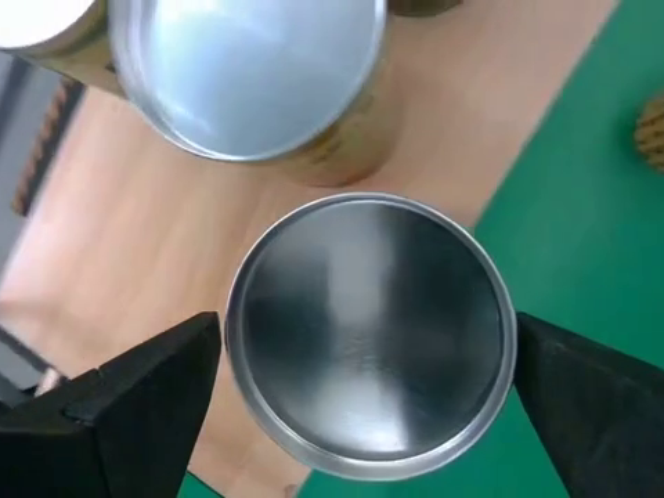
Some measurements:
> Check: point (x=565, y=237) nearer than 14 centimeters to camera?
no
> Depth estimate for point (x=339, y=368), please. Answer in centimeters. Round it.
Depth: 10 centimeters.
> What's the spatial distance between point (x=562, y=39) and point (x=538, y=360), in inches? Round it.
Roughly 6 inches in a straight line.
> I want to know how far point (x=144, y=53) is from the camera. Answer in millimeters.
Point (x=144, y=53) sits about 108 millimeters away.
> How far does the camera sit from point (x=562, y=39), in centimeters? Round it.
18 centimeters, roughly.
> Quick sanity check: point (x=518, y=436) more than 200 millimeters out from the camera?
yes
